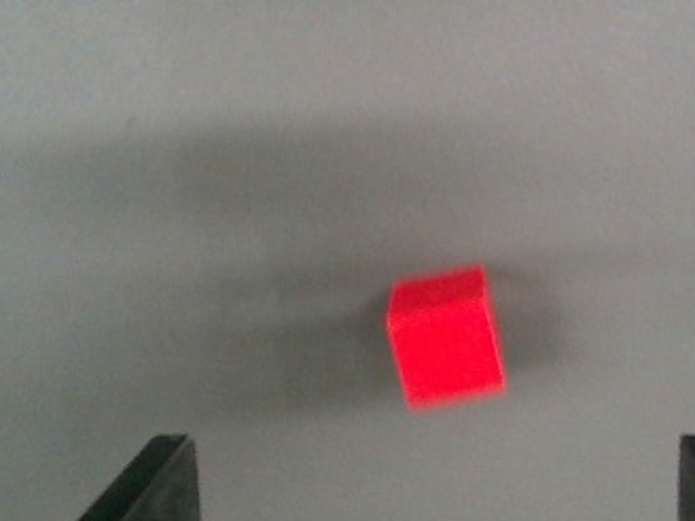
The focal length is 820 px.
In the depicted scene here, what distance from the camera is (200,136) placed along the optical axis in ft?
0.98

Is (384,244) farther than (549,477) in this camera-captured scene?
No

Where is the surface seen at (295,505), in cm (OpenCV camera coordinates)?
(-1.9, 9.6, 34.4)

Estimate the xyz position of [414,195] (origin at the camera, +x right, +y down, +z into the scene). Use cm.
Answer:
(2.5, -2.4, 29.8)

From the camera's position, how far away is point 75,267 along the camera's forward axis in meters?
0.32

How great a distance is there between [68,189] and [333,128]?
0.10 meters

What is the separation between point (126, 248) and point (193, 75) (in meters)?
0.07

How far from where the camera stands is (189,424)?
1.109 feet

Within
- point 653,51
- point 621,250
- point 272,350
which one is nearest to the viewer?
point 653,51

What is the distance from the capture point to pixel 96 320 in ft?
1.08

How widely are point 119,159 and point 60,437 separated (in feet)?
0.38

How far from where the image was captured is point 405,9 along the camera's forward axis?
276 mm

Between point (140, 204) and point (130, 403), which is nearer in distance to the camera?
point (140, 204)

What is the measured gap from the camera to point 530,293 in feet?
1.00

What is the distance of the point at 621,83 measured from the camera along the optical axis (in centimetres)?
27.4

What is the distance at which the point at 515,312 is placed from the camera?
307mm

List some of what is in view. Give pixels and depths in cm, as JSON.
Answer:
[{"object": "red cube", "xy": [446, 339], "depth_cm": 27.6}]

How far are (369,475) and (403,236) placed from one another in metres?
0.10
